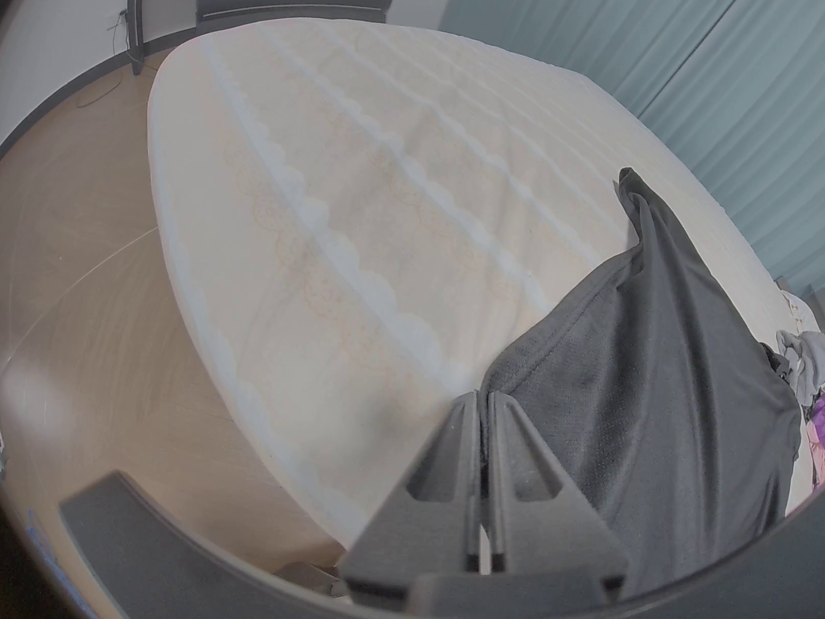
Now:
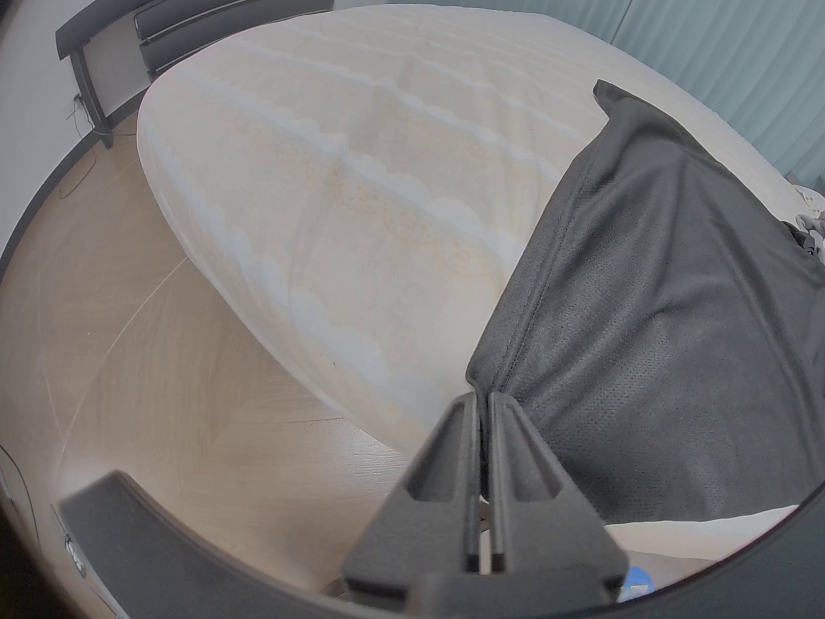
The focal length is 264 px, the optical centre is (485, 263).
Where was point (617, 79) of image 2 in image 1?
[638, 168]
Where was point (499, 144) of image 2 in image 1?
[490, 248]
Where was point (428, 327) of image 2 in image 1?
[362, 459]
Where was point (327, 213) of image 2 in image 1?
[286, 307]
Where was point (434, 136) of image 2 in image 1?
[423, 226]
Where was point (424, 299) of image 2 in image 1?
[363, 431]
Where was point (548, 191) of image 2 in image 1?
[524, 318]
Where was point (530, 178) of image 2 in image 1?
[510, 300]
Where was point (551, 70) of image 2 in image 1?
[572, 149]
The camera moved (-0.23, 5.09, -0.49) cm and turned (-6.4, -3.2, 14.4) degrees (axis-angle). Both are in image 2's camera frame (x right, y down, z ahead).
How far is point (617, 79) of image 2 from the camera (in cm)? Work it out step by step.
In image 1: (638, 168)
Lens distortion: too large to triangulate
Depth by eye ≈ 40.0 cm
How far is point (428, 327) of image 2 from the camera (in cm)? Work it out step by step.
In image 1: (362, 459)
Lens distortion: too large to triangulate
Depth by eye ≈ 9.7 cm
